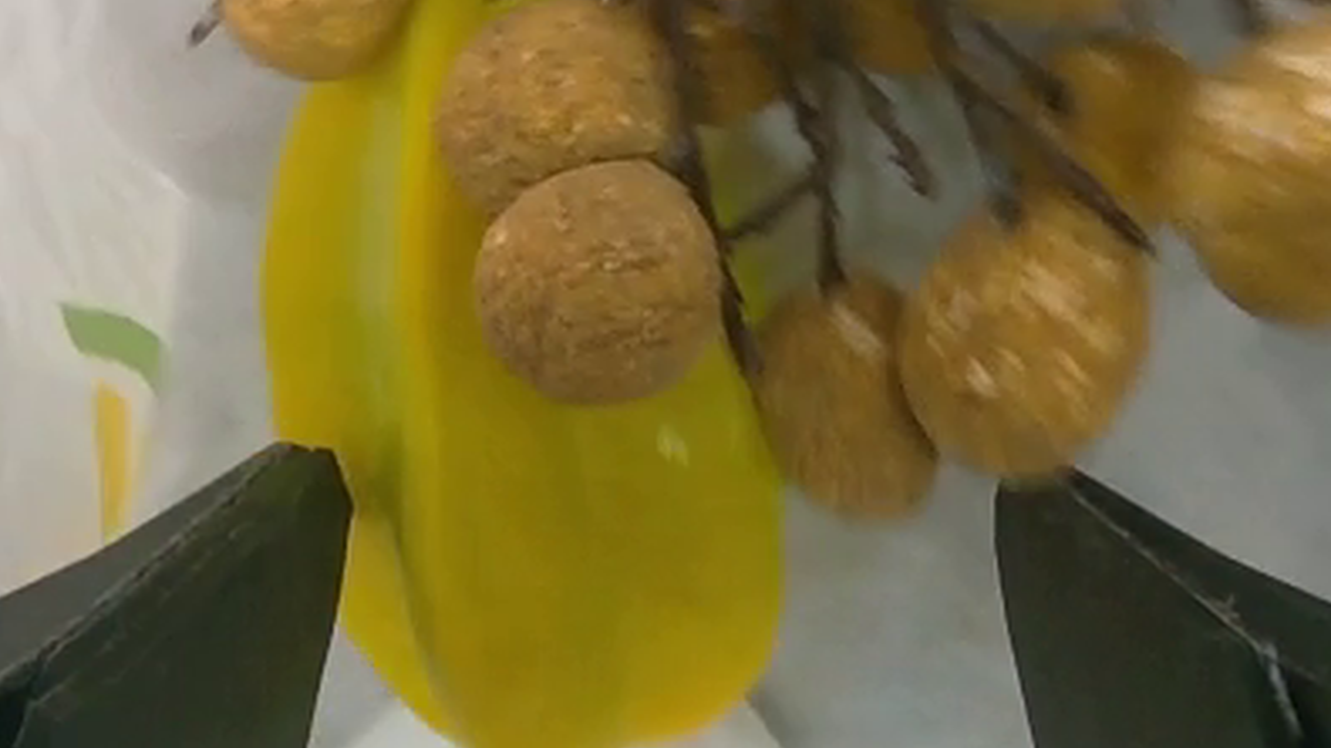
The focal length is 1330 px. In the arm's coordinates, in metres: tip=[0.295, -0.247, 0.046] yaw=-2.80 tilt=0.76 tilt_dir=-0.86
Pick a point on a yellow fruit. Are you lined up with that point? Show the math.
Yellow fruit: at (547, 587)
Spot straight below the gripper: (670, 486)
Offset right in the picture: about -0.009 m
Offset up in the picture: about -0.006 m
Picture right, in the arm's axes = (cos(yaw), sin(yaw)) = (cos(-2.80), sin(-2.80)) = (-0.942, -0.335)
Picture up, in the arm's axes = (-sin(yaw), cos(yaw)) = (0.335, -0.942)
Move = offset right * picture right + offset up * picture up = -0.009 * (-0.942, -0.335) + (-0.006) * (0.335, -0.942) = (0.006, 0.009) m
Target = tip + move = (0.295, -0.247) + (0.006, 0.009) = (0.301, -0.238) m
Distance to move = sqrt(0.006^2 + 0.009^2) = 0.011 m
Lined up (within 0.02 m)? 0.011 < 0.02, so yes
